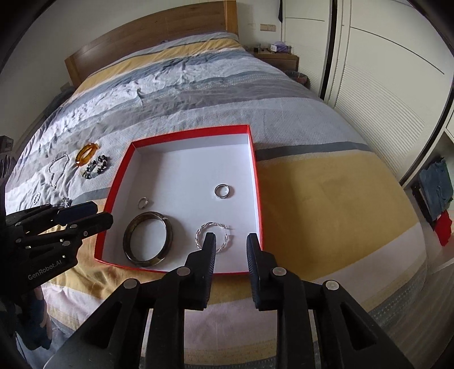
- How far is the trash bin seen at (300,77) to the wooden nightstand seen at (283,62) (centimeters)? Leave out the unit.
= 23.0
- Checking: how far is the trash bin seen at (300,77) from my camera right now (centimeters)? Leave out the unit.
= 119.0
